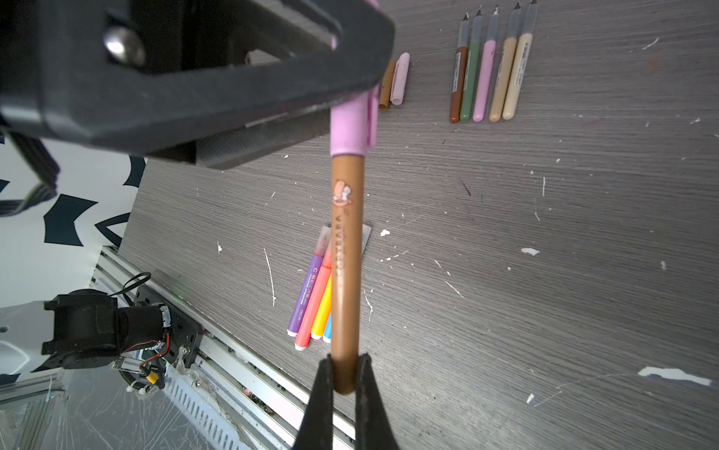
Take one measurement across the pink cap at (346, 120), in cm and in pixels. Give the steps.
Physical size ~ 1.7 cm
Edges: (330, 120), (377, 120)
Size in pixels = 377 - 330 = 47 px
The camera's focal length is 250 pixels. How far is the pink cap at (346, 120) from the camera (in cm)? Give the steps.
Depth = focal length * physical size / size in pixels = 250 * 1.7 / 47 = 9.0 cm
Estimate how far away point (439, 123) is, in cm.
28.2
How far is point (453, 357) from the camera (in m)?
0.238
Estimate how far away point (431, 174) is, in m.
0.277
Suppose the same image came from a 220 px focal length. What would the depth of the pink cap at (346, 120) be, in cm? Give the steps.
Depth = focal length * physical size / size in pixels = 220 * 1.7 / 47 = 8.0 cm
